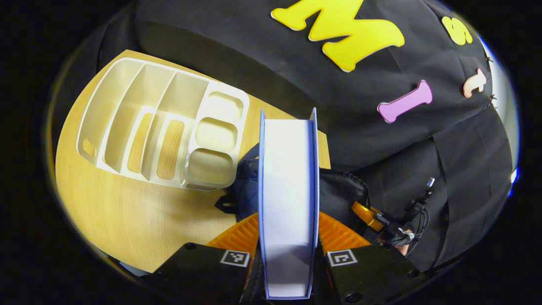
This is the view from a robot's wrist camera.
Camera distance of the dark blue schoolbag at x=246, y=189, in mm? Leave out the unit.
421

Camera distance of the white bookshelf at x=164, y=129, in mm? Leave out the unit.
358

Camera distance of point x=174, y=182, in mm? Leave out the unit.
339

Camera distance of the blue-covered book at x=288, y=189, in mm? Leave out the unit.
101

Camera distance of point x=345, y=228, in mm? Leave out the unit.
98

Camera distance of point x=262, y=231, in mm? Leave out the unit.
97

